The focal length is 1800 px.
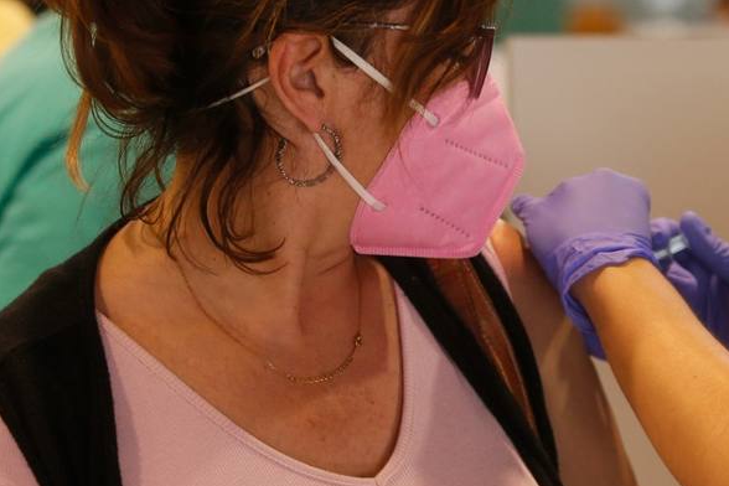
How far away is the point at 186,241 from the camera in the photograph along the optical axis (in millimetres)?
1513

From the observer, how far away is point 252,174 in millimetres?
1505

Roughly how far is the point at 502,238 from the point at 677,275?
0.56 feet

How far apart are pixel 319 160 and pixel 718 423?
393 mm

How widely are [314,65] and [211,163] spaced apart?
0.12m

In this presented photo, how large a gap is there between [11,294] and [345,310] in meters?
0.52

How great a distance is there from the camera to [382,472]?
1.46 metres

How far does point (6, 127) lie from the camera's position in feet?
6.74

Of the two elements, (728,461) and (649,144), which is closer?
(728,461)

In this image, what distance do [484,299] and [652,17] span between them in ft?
17.7

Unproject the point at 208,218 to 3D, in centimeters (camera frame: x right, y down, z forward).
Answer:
(-13, -2, 150)

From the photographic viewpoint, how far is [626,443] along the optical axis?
6.56ft

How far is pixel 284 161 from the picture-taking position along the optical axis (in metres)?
1.50

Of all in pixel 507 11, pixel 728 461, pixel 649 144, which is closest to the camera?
pixel 728 461

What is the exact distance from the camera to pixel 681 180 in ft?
6.59

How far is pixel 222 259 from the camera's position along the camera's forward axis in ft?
4.97

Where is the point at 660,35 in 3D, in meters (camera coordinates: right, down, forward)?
(0.33, -0.23, 2.01)

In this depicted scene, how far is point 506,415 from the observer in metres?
1.54

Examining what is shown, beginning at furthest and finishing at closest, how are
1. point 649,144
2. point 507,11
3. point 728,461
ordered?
point 649,144, point 507,11, point 728,461

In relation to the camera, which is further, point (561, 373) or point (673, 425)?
point (561, 373)

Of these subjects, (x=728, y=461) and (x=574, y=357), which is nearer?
(x=728, y=461)

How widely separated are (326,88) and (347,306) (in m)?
0.22

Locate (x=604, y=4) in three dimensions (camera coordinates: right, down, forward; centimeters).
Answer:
(91, -91, 683)
